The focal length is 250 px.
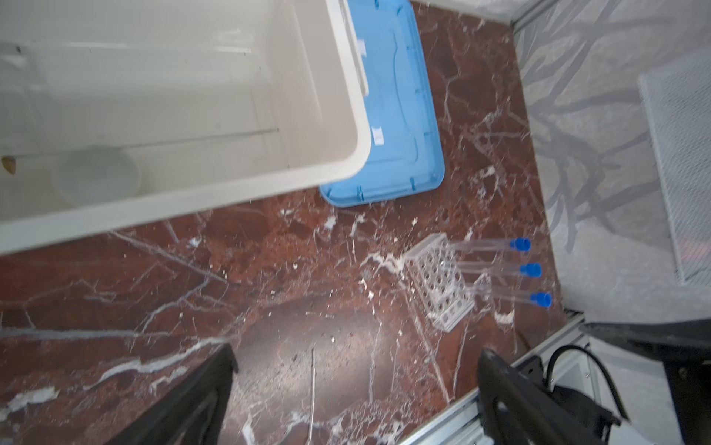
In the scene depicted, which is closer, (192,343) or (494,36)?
(192,343)

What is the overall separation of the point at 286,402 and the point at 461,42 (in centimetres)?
69.2

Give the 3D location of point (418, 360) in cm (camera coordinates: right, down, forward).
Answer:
(10.9, 21.8, 42.1)

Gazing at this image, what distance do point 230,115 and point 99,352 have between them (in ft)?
0.921

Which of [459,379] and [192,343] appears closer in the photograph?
[192,343]

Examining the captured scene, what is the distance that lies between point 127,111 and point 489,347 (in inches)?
26.16

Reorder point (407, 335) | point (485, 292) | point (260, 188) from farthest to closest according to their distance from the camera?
point (485, 292), point (407, 335), point (260, 188)

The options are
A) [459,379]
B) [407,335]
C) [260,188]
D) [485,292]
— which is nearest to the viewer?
[260,188]

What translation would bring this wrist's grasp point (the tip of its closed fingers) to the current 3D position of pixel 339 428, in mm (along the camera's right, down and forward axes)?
(-21, 223, 259)

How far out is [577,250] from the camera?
632 millimetres

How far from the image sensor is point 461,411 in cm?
45.0

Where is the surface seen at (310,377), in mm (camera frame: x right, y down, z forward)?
(-60, 200, 343)

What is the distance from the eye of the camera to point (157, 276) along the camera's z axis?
28.1cm

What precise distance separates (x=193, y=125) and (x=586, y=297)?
0.901 m

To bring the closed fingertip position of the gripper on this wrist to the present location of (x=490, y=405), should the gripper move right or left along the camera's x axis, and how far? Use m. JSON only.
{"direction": "right", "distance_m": 0.048}

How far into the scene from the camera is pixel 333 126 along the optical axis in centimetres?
23.4

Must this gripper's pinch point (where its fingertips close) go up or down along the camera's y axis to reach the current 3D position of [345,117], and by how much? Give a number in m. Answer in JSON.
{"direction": "up", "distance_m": 0.135}

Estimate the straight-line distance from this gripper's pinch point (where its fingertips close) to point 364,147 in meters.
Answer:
0.158

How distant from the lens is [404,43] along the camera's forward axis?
45.6 centimetres

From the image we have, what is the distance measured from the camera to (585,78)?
0.569 m

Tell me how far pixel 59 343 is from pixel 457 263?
1.779 feet

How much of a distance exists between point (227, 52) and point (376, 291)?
0.378 m

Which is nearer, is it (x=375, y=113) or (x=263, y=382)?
(x=263, y=382)

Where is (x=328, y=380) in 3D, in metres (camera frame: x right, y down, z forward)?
(-0.036, 0.210, 0.353)

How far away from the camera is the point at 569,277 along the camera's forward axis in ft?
2.159

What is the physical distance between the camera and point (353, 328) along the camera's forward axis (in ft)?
1.233

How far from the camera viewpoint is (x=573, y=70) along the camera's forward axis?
1.925ft
